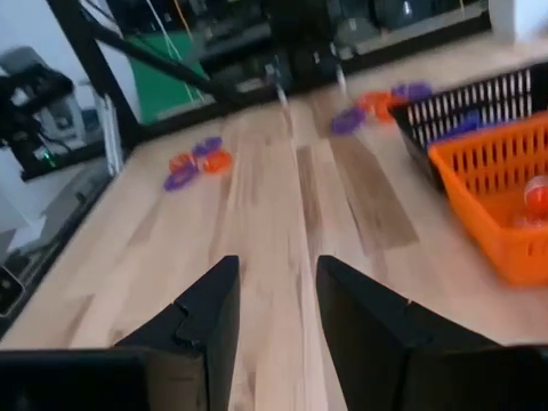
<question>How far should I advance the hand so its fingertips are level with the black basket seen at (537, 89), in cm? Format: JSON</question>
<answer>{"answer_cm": 27.1}</answer>
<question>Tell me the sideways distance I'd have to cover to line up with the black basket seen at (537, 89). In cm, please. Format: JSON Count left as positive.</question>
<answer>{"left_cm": -26.5}</answer>
